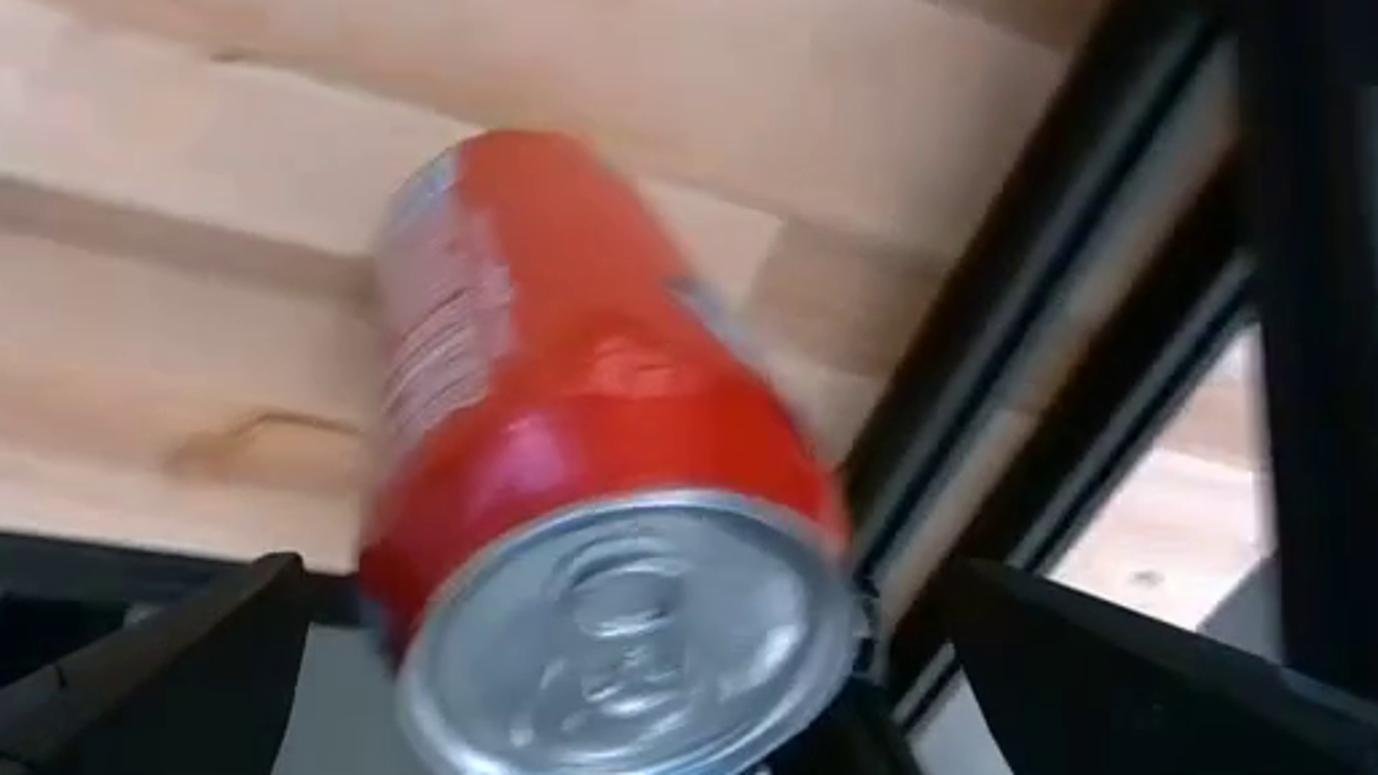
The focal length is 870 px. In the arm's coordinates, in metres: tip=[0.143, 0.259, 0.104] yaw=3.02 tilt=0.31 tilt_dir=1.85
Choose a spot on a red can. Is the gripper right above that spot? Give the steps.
Red can: pixel (593, 537)
Where the gripper would land: (653, 586)
Gap right in the image ≈ -0.009 m
Gap up in the image ≈ 0.016 m
Image right, in the arm's axes = (cos(yaw), sin(yaw)) = (cos(3.02), sin(3.02)) = (-0.993, 0.121)
Image up, in the arm's axes = (-sin(yaw), cos(yaw)) = (-0.121, -0.993)
Move = gap right × image right + gap up × image up = -0.009 × (-0.993, 0.121) + 0.016 × (-0.121, -0.993) = (0.007, -0.017) m
New position = tip + move = (0.143, 0.259) + (0.007, -0.017) = (0.150, 0.242) m
Distance to move = √(0.007² + (-0.017)²) = 0.018 m
Lined up (within 0.02 m)? 0.018 < 0.02, so yes
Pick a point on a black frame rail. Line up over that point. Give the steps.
Black frame rail: pixel (1140, 312)
Where the gripper would land: (653, 586)
Gap right in the image ≈ 0.150 m
Gap up in the image ≈ -0.027 m (measured in the arm's xy plane; from this camera angle, the point appears above the landing spot)
Image right, in the arm's axes = (cos(yaw), sin(yaw)) = (cos(3.02), sin(3.02)) = (-0.993, 0.121)
Image up, in the arm's axes = (-sin(yaw), cos(yaw)) = (-0.121, -0.993)
Move = gap right × image right + gap up × image up = 0.150 × (-0.993, 0.121) + (-0.027) × (-0.121, -0.993) = (-0.146, 0.045) m
New position = tip + move = (0.143, 0.259) + (-0.146, 0.045) = (-0.003, 0.304) m
Distance to move = √((-0.146)² + 0.045²) = 0.153 m
Lined up already (within 0.02 m)? 0.153 ≥ 0.02, so no
